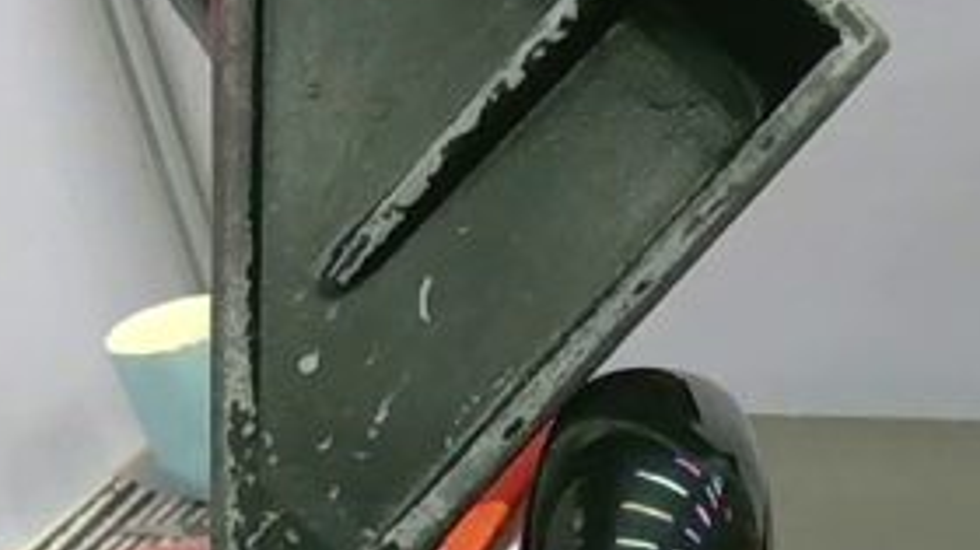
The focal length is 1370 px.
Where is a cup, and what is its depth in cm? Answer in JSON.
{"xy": [162, 345], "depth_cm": 81.1}
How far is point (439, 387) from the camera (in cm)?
12.6
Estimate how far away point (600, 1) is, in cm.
12.3
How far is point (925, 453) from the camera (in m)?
0.768
